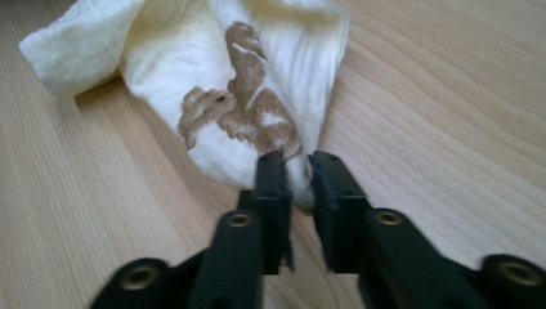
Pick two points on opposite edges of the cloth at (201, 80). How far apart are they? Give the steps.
True size ~ 16.7 cm
Edges: (21, 43), (326, 106)
Apparent size = sqrt((326 - 21)**2 + (106 - 43)**2) = 311 px
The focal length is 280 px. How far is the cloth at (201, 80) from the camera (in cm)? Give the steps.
Distance = focal length * true size / apparent size = 280 * 16.7 / 311 = 15.0 cm
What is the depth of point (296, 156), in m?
0.097
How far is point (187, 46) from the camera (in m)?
0.158
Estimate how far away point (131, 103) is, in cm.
17.6
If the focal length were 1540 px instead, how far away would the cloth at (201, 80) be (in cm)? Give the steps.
Distance = focal length * true size / apparent size = 1540 * 16.7 / 311 = 82.7 cm
